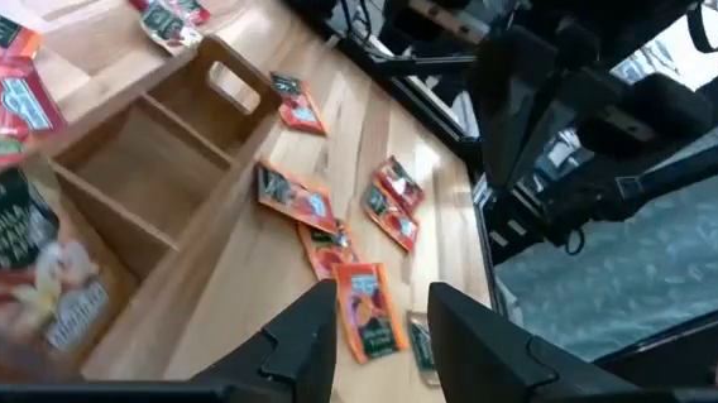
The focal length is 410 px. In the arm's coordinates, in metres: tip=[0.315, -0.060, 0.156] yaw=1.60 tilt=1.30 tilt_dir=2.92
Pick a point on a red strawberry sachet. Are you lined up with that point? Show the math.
Red strawberry sachet: at (296, 197)
Spot straight below the gripper: below the picture
Error right in the picture ≈ 0.031 m
Error up in the picture ≈ 0.208 m
Picture right, in the arm's axes = (cos(yaw), sin(yaw)) = (cos(1.60), sin(1.60)) = (-0.029, 1.000)
Picture up, in the arm's axes = (-sin(yaw), cos(yaw)) = (-1.000, -0.029)
Move = error right × picture right + error up × picture up = 0.031 × (-0.029, 1.000) + 0.208 × (-1.000, -0.029) = (-0.209, 0.025) m
Target = tip + move = (0.315, -0.060) + (-0.209, 0.025) = (0.106, -0.035) m
Length of the move = √((-0.209)² + 0.025²) = 0.210 m
Lined up (within 0.02 m)? 0.210 ≥ 0.02, so no
